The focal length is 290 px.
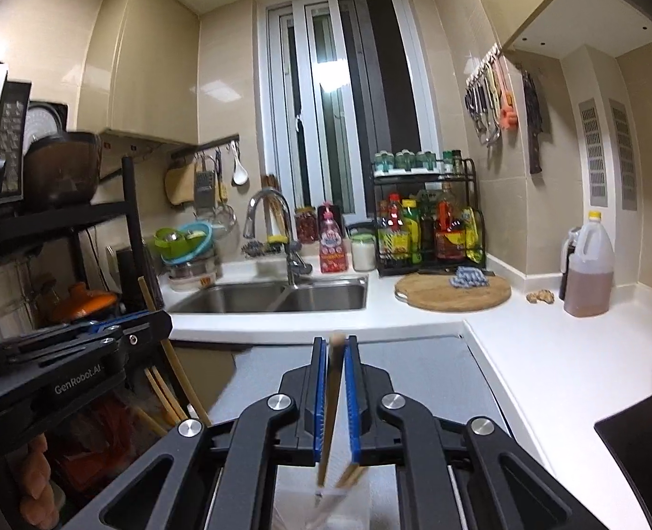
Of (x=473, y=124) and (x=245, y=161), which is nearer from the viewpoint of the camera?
(x=473, y=124)

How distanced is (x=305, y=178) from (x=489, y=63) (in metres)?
0.91

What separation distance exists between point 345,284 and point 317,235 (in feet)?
0.88

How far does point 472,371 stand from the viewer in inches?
18.26

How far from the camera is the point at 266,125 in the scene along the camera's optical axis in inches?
47.57

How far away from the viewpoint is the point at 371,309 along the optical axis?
0.74 meters

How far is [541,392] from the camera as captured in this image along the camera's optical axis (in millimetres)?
306

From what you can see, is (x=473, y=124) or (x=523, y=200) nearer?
(x=523, y=200)

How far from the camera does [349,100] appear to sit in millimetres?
1146

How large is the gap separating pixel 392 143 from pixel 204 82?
954 millimetres

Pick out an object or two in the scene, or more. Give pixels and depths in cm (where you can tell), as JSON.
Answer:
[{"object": "sink", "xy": [282, 298], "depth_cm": 99.1}, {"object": "oil jug", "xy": [590, 272]}, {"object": "white counter", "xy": [545, 359], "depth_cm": 37.7}, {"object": "cutting board", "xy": [453, 291], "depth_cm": 73.2}]

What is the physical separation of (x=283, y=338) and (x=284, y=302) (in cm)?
29.3

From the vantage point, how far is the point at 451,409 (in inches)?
15.07

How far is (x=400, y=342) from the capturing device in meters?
0.62

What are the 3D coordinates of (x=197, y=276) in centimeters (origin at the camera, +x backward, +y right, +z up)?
(-112.8, -54.0, -4.5)

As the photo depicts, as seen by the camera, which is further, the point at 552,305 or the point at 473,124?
the point at 473,124

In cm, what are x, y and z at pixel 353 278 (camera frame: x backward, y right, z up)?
(-108.2, 10.1, -5.0)

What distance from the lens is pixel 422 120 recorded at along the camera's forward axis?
42.82 inches
